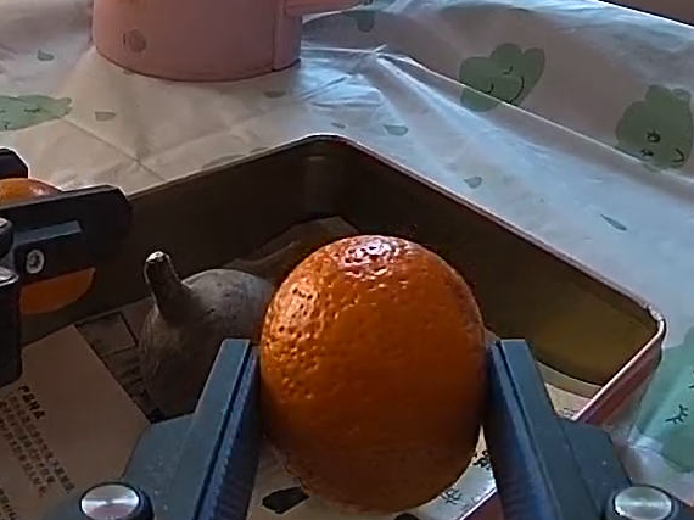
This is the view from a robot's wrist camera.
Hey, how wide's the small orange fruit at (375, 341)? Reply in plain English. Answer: About 34 mm.
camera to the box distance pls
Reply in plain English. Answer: The depth is 186 mm.
